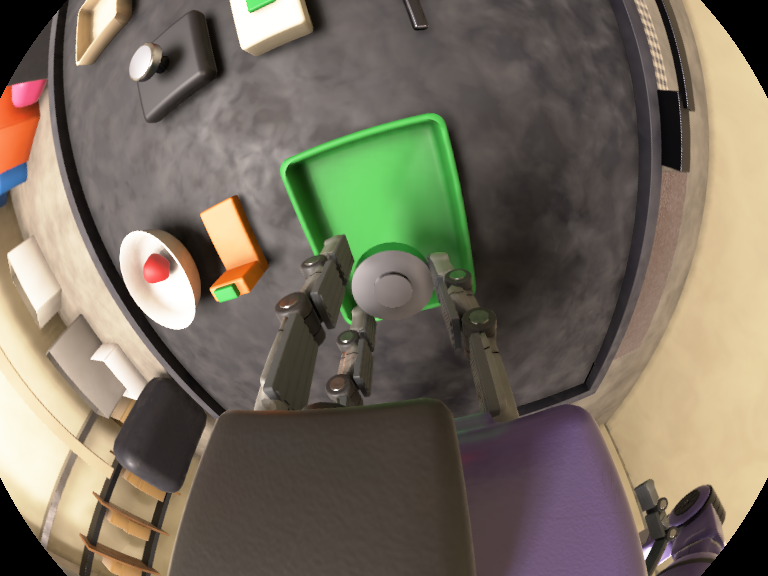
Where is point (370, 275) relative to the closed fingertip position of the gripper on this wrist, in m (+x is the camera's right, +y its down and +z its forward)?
(-0.016, -0.010, 0.004)

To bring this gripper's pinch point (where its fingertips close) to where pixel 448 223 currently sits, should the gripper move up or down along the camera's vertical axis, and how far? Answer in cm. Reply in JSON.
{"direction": "up", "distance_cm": 6.5}

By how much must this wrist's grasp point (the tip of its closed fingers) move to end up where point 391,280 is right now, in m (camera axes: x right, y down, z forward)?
(-0.003, -0.007, 0.001)

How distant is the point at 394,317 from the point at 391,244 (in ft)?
0.17

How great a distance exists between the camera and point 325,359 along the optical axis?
35.2cm

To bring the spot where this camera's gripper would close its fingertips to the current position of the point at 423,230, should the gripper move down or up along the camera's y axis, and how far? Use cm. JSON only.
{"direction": "up", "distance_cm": 5.9}

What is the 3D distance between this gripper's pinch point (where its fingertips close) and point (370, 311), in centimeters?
2.8

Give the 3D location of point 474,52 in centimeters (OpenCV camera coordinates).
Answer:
(8.1, -21.2, 15.3)

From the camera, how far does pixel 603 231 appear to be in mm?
242

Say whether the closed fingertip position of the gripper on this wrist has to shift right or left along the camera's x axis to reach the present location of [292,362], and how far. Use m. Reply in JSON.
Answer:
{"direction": "left", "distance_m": 0.037}

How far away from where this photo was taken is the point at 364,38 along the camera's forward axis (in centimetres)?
15.0

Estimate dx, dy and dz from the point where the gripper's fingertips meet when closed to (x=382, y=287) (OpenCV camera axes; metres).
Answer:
(-0.008, -0.003, 0.003)

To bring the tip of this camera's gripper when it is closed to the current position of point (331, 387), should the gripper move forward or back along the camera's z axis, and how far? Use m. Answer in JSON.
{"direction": "back", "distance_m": 0.030}

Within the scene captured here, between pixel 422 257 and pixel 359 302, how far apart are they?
0.05 metres

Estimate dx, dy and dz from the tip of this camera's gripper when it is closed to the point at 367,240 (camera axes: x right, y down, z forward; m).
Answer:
(-0.024, -0.049, 0.097)

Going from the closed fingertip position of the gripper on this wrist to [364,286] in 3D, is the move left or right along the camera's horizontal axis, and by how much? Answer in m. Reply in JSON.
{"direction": "left", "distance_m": 0.020}

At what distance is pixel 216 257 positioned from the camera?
0.26 m

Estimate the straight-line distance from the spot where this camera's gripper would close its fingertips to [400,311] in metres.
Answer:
0.02

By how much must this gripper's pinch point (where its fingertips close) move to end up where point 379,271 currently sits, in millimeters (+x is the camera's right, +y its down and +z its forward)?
(-10, -13, 2)

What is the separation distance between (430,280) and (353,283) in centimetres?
4.8
